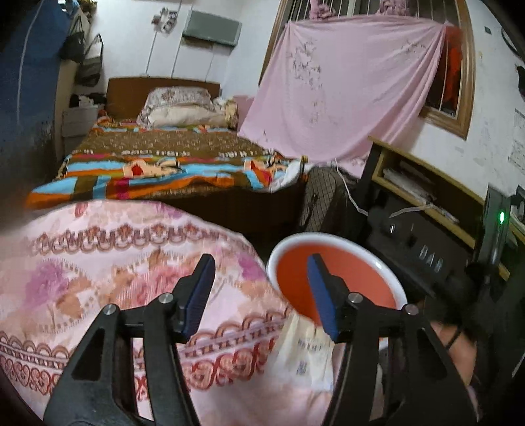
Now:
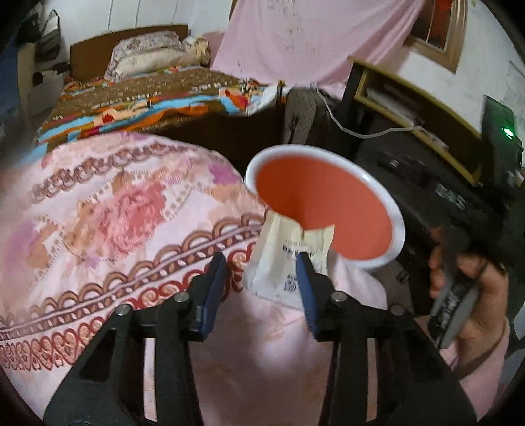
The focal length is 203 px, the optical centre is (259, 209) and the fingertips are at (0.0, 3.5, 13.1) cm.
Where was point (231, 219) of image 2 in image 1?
[257, 315]
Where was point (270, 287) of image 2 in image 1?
[285, 371]
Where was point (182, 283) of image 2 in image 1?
[215, 363]
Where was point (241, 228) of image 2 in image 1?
[266, 324]
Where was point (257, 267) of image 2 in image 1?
[277, 356]
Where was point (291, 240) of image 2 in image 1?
[305, 335]
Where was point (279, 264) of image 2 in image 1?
[294, 354]
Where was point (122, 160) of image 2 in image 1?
[158, 237]
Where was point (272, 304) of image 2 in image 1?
[285, 383]
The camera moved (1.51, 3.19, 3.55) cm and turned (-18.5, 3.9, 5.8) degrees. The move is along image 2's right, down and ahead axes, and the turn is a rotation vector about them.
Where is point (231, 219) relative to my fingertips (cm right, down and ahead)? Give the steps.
Same point in image 1: (257, 315)
Lens distortion: too large to triangulate
Depth by eye: about 15.4 cm
Right of the camera = (x - centre x) * depth / focal length = (231 - 259) * 15.4 / 203 = -2.1 cm
Down from the camera = (y - centre y) * depth / focal length = (219 - 209) * 15.4 / 203 = 0.8 cm
From the fingertips = (right, down, depth) - fingertips = (-2.1, 0.8, 15.4) - (0.0, 3.5, 13.1) = (-2.1, -2.7, 2.3) cm
Between the fingers? no
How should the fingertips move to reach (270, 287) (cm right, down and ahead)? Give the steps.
Same point in image 1: (285, 371)
Lens distortion: too large to triangulate
Depth by eye: about 12.3 cm
Right of the camera: about 0.7 cm
Down from the camera: about 5.1 cm
From the fingertips = (right, down, depth) - fingertips = (0.7, 5.1, 12.3) - (0.0, 3.5, 13.1) = (0.7, 1.6, -0.8) cm
Between the fingers? maybe
